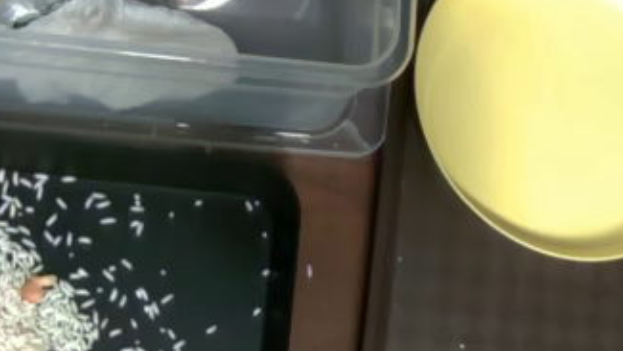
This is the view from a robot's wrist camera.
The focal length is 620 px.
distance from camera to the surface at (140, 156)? Estimated at 12 in.
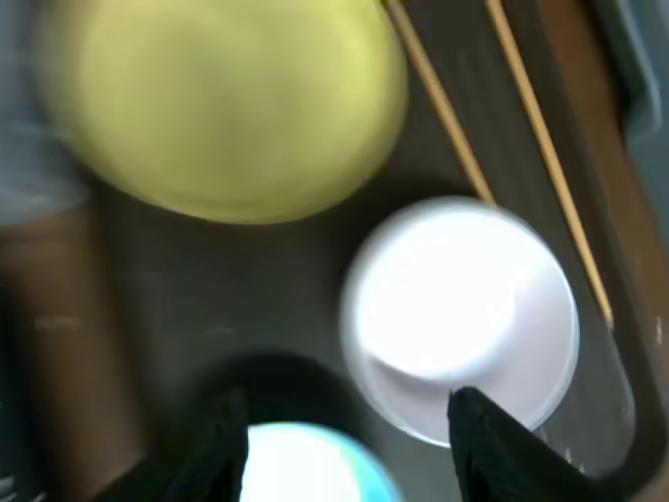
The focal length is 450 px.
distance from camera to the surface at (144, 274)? Estimated at 10 in.
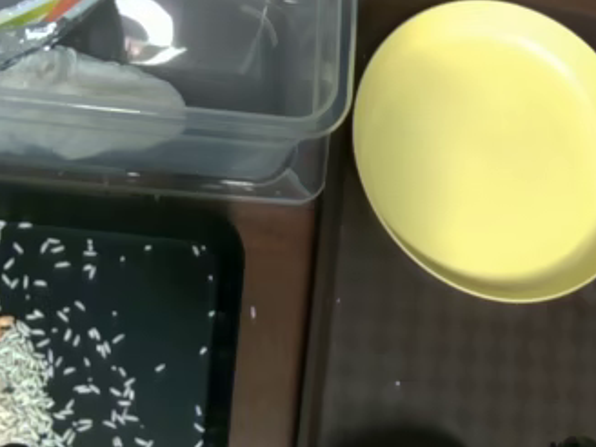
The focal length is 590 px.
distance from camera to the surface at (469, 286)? Estimated at 13 in.
